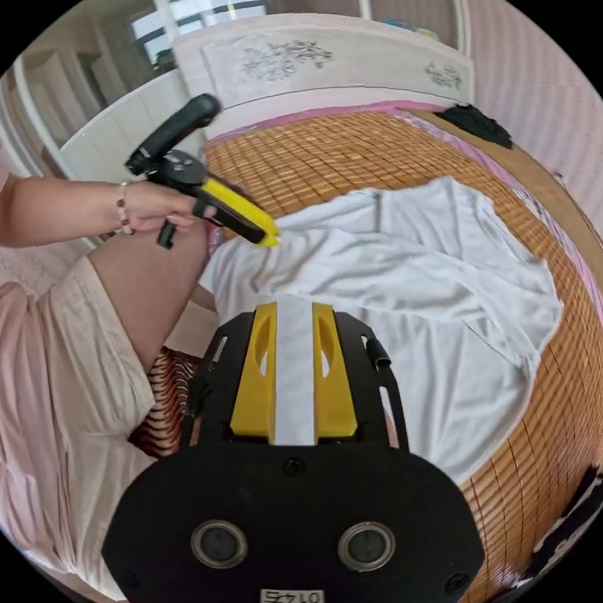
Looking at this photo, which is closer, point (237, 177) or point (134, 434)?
point (134, 434)

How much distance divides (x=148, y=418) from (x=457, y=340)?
0.44 meters

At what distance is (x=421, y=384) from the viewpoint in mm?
210

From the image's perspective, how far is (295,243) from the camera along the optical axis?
31.6 cm

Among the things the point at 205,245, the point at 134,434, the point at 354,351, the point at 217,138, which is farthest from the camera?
the point at 217,138

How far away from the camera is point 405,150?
1.553 feet

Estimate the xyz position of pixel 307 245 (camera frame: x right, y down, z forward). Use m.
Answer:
(0.010, -0.086, 0.313)

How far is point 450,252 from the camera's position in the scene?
28.9 cm

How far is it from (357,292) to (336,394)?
0.713 ft

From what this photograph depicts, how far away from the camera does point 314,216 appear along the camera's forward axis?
0.34 m

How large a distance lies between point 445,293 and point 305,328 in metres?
0.21

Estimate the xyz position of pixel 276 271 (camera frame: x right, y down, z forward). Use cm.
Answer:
(-3.7, -4.4, 29.7)

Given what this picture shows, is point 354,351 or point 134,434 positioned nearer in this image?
point 354,351

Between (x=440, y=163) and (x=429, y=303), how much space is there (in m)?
0.49

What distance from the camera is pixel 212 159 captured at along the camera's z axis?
1.792 feet

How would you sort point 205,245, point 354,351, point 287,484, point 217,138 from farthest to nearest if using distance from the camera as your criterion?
point 217,138
point 205,245
point 354,351
point 287,484

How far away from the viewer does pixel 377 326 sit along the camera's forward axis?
24.9cm

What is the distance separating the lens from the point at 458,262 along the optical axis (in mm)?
278

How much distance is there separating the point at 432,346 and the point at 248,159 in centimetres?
61.9

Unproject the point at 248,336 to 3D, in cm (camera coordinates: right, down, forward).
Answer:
(-2.4, 1.6, 9.2)

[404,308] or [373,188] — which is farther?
[373,188]

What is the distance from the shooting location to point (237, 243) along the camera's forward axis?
33.3cm

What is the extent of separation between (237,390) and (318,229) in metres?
0.30
